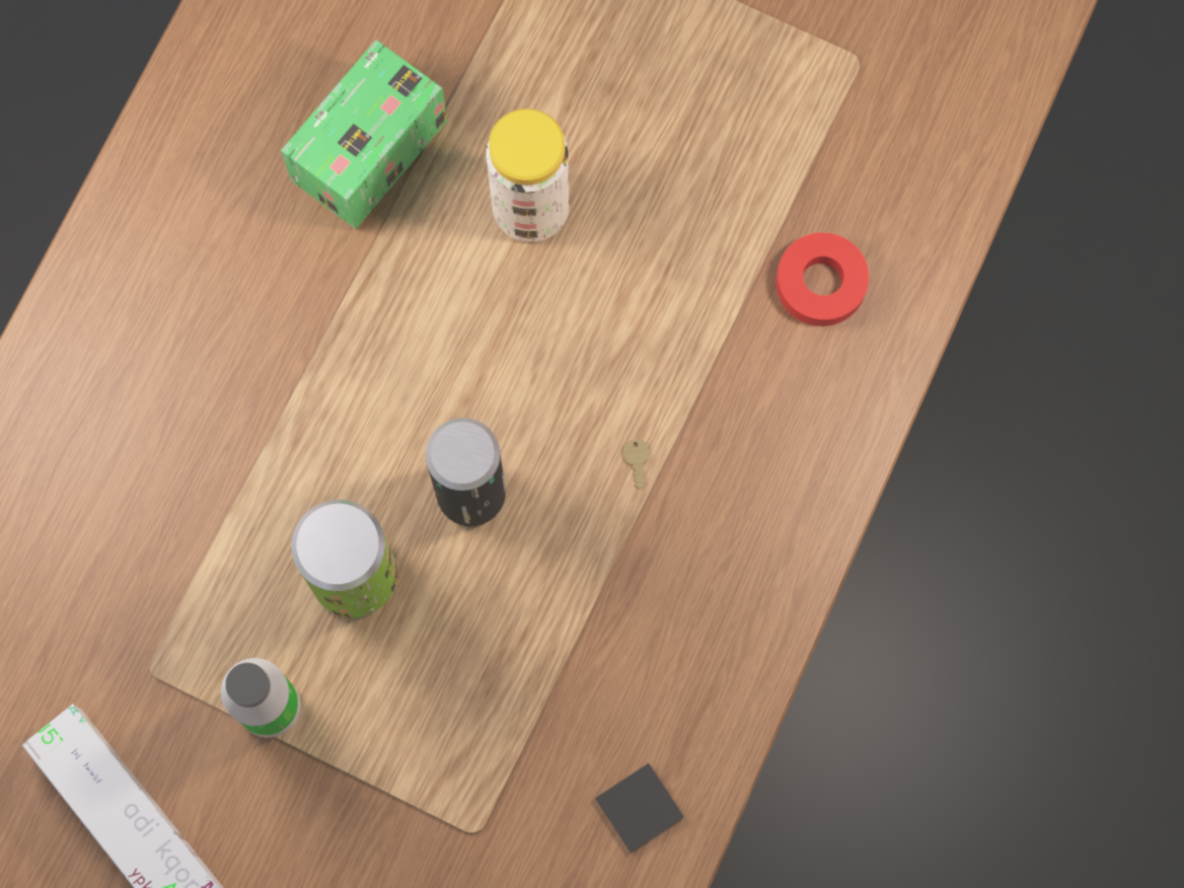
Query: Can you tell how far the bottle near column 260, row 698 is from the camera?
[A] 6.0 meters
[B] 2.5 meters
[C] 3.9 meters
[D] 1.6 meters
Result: [D] 1.6 meters
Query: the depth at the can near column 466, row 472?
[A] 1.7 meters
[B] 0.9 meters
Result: [A] 1.7 meters
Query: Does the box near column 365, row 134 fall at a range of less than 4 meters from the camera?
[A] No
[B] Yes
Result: [B] Yes
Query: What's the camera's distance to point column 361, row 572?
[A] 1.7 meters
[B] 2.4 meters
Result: [A] 1.7 meters
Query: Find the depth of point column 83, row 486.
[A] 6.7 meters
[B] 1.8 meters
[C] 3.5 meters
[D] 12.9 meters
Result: [B] 1.8 meters
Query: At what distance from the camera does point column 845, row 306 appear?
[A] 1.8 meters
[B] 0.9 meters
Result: [A] 1.8 meters
